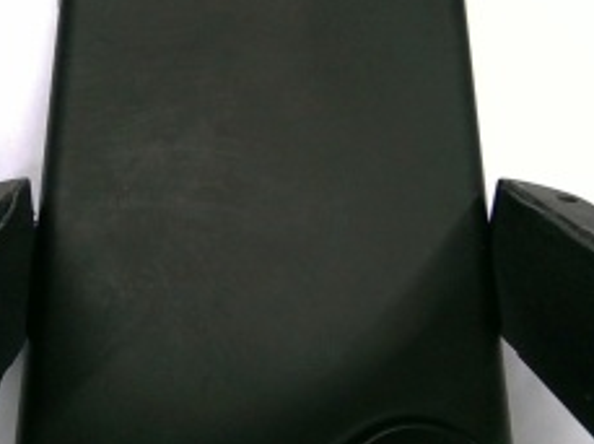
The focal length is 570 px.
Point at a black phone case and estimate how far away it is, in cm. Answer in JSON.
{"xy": [265, 325], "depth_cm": 8.4}
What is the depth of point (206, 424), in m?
0.080
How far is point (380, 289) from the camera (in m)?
0.086
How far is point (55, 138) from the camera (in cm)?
9.1
